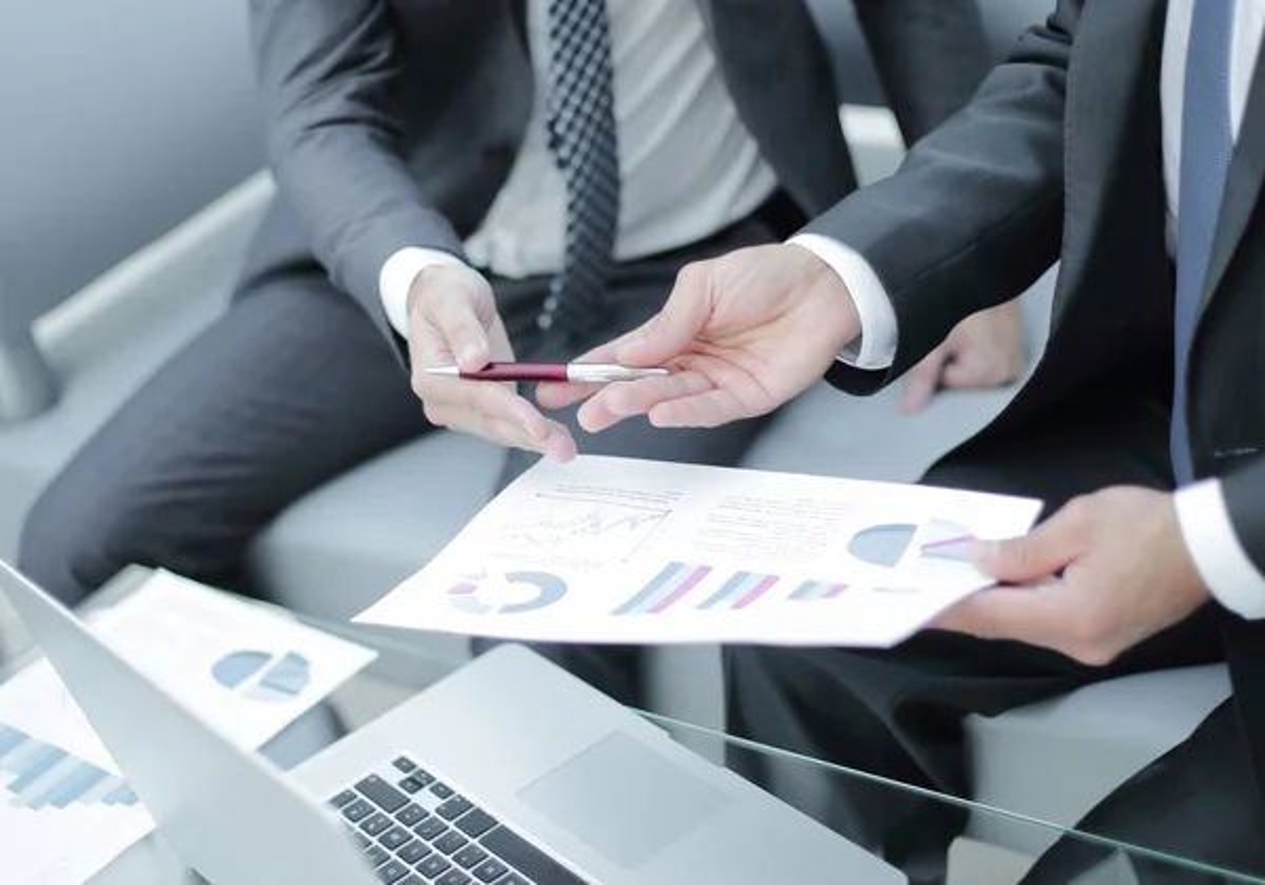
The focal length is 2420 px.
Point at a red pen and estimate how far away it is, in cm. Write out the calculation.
Location: (551, 371)
Edges: (426, 371), (667, 374)
Apparent span = √((667 − 426)² + (374 − 371)²) = 241 px
Actual span ≈ 12.9 cm
Distance from the camera = focal length × actual span ÷ apparent span = 2420 × 12.9 ÷ 241 = 129.5 cm
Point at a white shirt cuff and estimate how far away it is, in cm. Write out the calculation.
Location: (863, 300)
Edges: (827, 237), (888, 367)
Apparent span = √((888 − 827)² + (367 − 237)²) = 144 px
Actual span ≈ 8.0 cm
Distance from the camera = focal length × actual span ÷ apparent span = 2420 × 8.0 ÷ 144 = 134.4 cm
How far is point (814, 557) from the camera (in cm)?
115.8
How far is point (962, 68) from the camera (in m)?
1.64
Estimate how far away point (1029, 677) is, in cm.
135.4
